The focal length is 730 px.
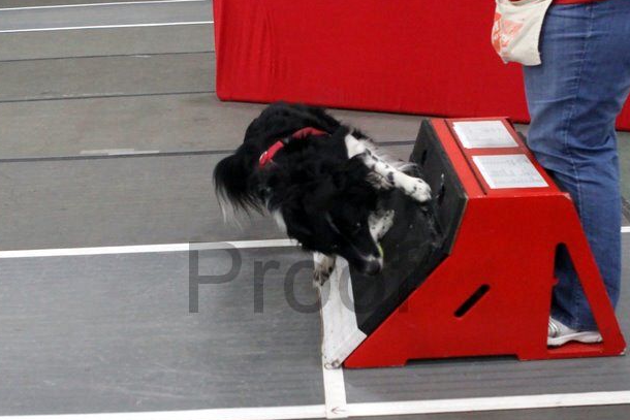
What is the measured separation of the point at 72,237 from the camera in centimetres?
316

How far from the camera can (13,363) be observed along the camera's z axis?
7.86ft

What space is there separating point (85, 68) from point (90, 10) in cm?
226

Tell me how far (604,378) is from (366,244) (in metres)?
0.84

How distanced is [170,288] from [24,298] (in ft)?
1.81

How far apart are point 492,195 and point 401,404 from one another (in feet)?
2.22

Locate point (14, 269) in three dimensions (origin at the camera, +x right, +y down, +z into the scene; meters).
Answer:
(-1.22, 0.24, 2.93)

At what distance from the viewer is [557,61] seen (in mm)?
2040

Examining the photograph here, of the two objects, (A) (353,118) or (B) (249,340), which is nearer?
(B) (249,340)

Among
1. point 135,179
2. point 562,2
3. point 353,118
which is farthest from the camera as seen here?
point 353,118

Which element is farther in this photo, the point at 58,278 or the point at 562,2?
the point at 58,278

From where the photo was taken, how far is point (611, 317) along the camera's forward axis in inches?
90.3

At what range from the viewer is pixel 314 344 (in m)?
2.46

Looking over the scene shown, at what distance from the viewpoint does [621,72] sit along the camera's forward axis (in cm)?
202

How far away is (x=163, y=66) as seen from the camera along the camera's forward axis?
18.2ft

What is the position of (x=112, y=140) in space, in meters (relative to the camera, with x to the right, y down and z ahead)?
(-1.19, -0.40, 4.21)

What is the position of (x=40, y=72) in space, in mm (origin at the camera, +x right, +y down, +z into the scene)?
(-2102, -1052, 5492)

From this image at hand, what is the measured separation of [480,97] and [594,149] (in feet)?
6.93

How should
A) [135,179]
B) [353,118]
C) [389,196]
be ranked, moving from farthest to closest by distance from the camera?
[353,118], [135,179], [389,196]

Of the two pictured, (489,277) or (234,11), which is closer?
(489,277)

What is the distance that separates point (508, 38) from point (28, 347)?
186 centimetres

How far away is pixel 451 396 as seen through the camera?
2.21m

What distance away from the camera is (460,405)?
2.18 metres
